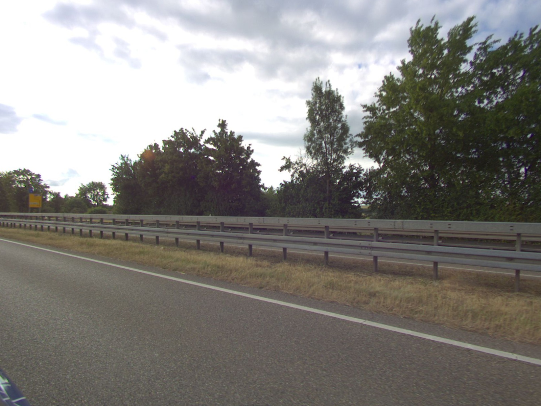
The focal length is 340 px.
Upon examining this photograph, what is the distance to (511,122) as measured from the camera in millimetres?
14673

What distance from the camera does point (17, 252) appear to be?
11.3 meters

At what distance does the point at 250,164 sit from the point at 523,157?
68.0 feet

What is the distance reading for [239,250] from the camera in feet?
38.1

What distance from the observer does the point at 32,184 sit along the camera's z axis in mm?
69145

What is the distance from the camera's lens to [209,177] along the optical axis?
30.0 metres

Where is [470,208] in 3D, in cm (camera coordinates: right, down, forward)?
(992, 26, 1711)

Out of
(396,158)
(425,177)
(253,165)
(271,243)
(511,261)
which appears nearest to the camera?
(511,261)

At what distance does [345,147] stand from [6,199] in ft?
248

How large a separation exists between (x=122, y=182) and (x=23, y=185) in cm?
4394

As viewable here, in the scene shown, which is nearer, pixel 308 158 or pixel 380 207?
pixel 380 207

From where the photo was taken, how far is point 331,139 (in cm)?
2105

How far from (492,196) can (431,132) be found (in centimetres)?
413

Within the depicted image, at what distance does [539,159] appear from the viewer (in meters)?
15.9

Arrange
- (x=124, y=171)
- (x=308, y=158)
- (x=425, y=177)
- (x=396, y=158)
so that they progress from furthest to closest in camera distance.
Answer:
(x=124, y=171), (x=308, y=158), (x=396, y=158), (x=425, y=177)

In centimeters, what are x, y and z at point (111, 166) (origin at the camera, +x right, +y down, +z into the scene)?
(-1934, -430, 4023)

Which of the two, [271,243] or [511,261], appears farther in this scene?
[271,243]

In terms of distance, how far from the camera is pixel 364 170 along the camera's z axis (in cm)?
2183

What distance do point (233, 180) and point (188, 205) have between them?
7294mm

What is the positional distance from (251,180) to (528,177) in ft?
57.5

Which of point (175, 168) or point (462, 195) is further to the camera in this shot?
point (175, 168)

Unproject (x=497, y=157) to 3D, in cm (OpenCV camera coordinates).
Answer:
(1077, -208, 1640)

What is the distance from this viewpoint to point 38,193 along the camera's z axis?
6673 centimetres
